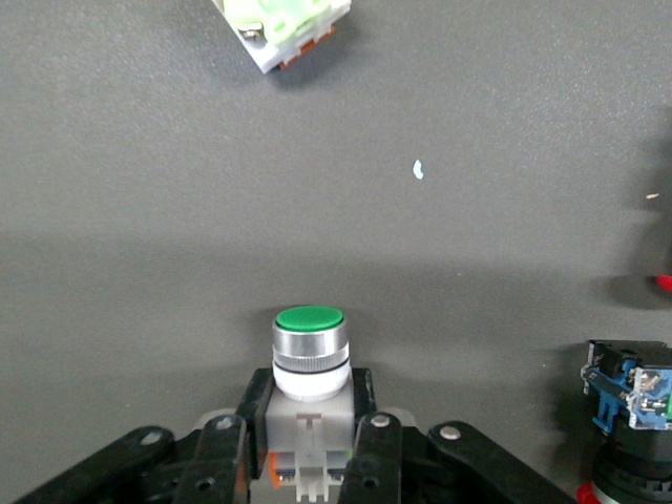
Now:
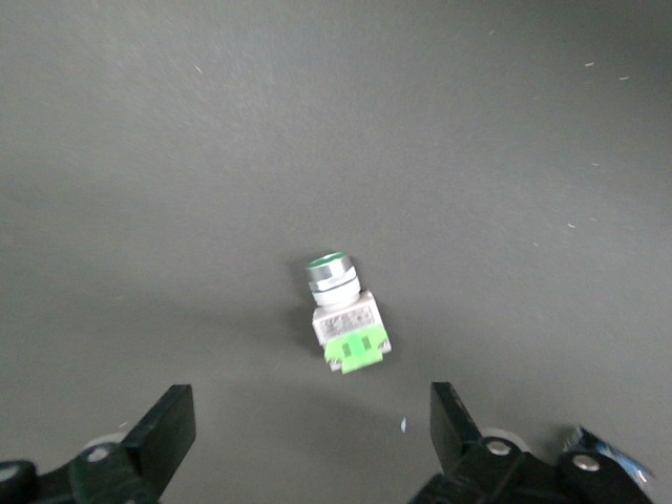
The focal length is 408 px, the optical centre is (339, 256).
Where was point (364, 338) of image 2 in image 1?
out of view
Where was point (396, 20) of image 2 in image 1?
out of view
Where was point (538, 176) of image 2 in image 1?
out of view
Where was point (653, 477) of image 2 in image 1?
out of view
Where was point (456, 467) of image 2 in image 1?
on the gripper
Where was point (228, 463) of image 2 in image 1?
[157, 308]
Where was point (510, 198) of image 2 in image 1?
out of view
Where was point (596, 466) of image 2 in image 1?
on the gripper
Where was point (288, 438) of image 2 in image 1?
[237, 242]
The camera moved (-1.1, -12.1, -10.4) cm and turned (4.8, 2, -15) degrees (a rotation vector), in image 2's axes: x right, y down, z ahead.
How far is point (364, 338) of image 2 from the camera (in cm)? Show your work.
Match in image 1: out of view, so can't triangulate
Estimated depth ≈ 22.7 cm
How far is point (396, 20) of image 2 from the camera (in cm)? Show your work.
Match in image 1: out of view, so can't triangulate
Estimated depth ≈ 23.4 cm
